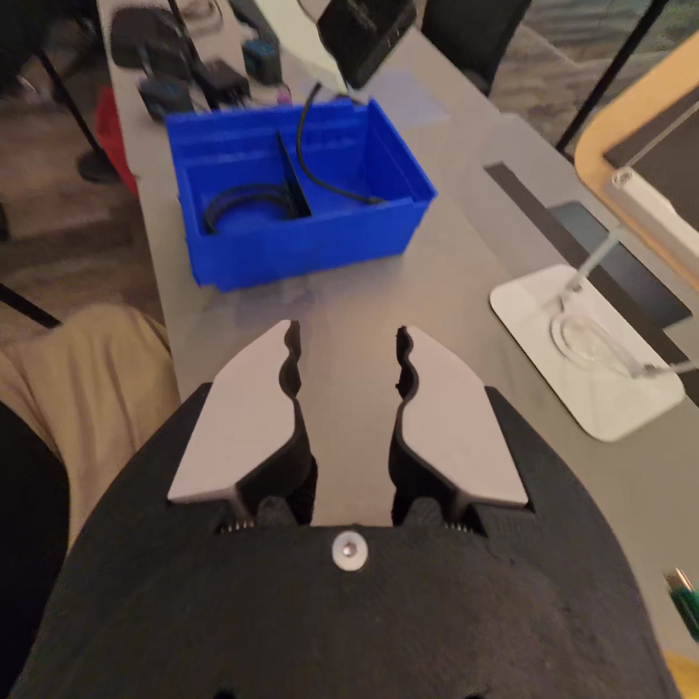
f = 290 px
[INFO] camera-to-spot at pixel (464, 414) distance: 0.08 m
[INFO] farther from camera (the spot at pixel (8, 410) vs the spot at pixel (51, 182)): the spot at pixel (51, 182)
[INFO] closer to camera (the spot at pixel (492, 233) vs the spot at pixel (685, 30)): the spot at pixel (492, 233)
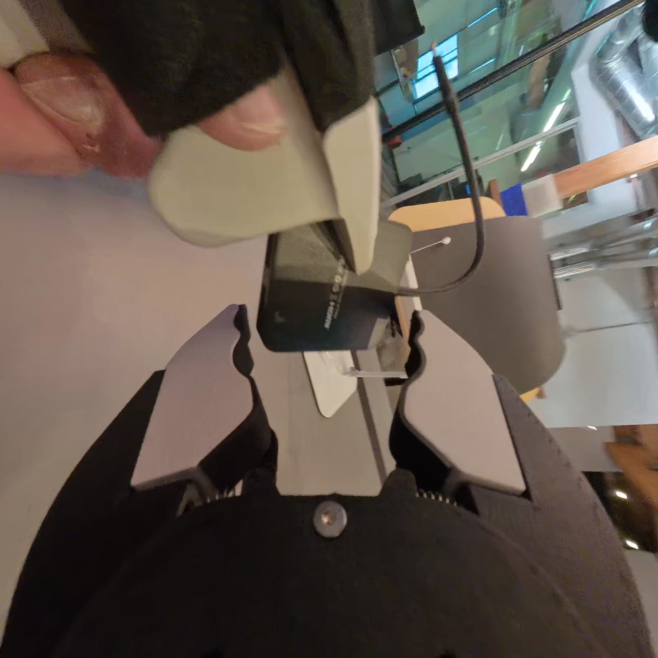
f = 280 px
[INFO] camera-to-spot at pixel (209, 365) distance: 0.09 m
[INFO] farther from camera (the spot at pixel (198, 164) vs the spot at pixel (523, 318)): the spot at pixel (523, 318)
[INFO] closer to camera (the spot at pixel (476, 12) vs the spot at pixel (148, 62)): the spot at pixel (148, 62)
